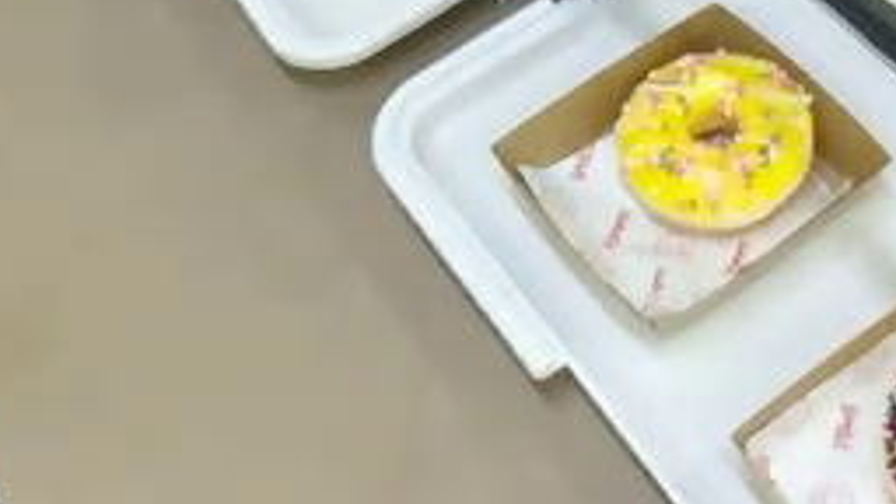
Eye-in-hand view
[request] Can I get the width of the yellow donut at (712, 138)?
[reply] Close to 9.3 cm.
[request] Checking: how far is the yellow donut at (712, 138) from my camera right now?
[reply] Somewhere near 58.5 cm.
